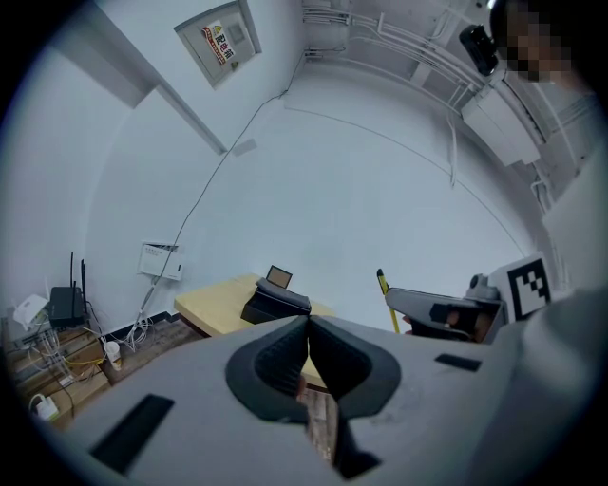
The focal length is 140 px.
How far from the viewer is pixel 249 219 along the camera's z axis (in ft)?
3.166

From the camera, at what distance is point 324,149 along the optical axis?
3.177 feet

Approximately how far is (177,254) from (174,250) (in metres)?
0.145

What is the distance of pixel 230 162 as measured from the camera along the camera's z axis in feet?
3.321

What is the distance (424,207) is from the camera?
893 millimetres

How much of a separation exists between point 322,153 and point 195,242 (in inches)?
47.48

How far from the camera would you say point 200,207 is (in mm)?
950

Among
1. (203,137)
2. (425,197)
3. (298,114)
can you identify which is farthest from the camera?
(298,114)

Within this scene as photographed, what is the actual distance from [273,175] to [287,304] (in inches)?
34.32

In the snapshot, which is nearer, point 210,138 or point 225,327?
point 225,327

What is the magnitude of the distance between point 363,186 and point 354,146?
1.147 feet

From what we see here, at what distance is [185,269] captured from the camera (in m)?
0.933

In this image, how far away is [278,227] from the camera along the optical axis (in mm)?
949

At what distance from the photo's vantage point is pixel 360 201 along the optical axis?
3.037ft

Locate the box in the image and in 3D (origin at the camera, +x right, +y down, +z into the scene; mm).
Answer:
[275, 307], at (-125, 269, 556)

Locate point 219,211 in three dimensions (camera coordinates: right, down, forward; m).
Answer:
(-0.649, -0.237, 0.984)

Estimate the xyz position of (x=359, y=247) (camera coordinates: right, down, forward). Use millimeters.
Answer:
(356, 33, 907)

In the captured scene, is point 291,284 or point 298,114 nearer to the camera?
point 291,284
